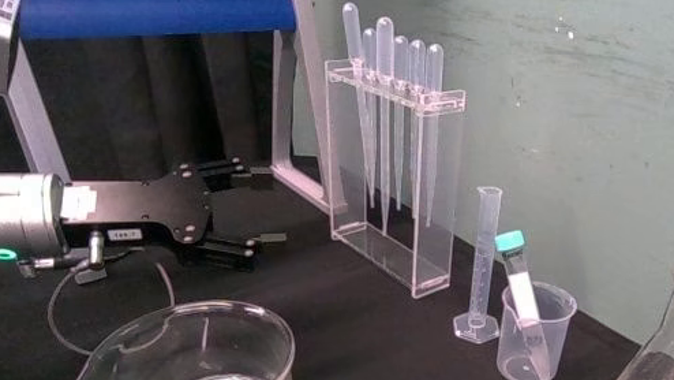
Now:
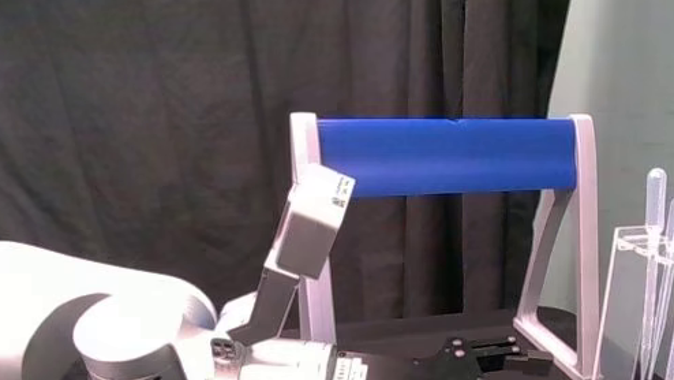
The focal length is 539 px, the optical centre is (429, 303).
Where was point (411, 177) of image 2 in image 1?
[119, 14]
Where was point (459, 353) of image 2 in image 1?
[186, 174]
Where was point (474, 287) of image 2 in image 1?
[234, 145]
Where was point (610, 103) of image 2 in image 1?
out of view
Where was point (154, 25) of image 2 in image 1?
out of view
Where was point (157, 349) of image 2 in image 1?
out of view
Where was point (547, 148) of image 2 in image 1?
out of view
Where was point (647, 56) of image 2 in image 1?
out of view
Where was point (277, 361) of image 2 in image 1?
out of view
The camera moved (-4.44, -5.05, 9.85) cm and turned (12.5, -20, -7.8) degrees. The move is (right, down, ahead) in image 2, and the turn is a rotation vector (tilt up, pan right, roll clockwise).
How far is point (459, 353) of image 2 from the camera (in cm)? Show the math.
Same point in image 1: (186, 174)
Lens distortion: small
Without the rotation = (186, 174) rotated by (-12.5, 20, 7.8) degrees = (402, 284)
Disparity in y = 284 - 353 = -69 px
Pixels from centre = 284 - 303 = -19 px
Depth = (focal length * move down - pixels from centre * move ahead) / disparity = (539 * (-5.05) - (-19) * 9.85) / (-69) = (-2721.95 - (-187.15)) / (-69) = -2534.8 / (-69) = 36.7 cm
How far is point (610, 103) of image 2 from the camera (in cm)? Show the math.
Same point in image 1: out of view, so can't triangulate
Estimated depth ≈ 108.6 cm
